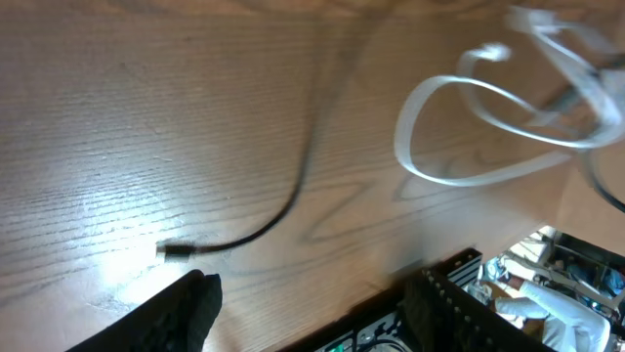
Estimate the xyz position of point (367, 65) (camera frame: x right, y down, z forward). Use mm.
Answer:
(54, -113, 323)

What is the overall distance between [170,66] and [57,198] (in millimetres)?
122

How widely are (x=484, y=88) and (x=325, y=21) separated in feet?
0.926

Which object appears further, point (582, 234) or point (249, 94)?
point (582, 234)

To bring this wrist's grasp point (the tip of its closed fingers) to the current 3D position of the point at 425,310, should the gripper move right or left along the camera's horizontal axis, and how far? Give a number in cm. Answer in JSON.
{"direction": "right", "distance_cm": 3.3}

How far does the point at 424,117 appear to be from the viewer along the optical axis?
396 millimetres

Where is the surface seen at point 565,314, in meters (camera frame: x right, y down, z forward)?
(1.120, 0.615, 1.400)

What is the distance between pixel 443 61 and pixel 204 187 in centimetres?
31.0

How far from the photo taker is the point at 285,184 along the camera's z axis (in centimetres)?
32.0

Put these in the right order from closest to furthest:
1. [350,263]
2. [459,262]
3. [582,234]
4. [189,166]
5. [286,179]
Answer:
[189,166] → [286,179] → [350,263] → [459,262] → [582,234]

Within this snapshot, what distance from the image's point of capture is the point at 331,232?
0.377m

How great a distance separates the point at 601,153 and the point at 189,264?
2.756 ft

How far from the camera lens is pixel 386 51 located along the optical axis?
0.330 m

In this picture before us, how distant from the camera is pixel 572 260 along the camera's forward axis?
9.140 feet

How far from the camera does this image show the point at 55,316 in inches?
9.66

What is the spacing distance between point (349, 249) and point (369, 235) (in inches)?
1.37

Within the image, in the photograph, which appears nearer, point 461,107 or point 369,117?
point 369,117

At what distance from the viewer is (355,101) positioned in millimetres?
331

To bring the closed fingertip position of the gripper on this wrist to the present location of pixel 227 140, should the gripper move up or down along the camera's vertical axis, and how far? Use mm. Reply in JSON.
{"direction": "up", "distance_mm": 64}

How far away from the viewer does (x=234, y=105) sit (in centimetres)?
26.5

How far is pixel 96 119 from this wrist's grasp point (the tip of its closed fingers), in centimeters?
20.6

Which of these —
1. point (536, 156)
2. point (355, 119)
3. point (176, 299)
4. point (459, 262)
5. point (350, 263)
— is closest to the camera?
point (176, 299)

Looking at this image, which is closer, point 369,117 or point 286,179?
point 286,179

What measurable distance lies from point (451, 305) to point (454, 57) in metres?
0.388

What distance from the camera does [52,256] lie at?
23.0 cm

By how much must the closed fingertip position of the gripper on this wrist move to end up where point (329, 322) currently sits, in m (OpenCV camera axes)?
(0.021, 0.167, 0.341)

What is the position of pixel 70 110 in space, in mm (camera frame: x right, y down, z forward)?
(-161, -44, 208)
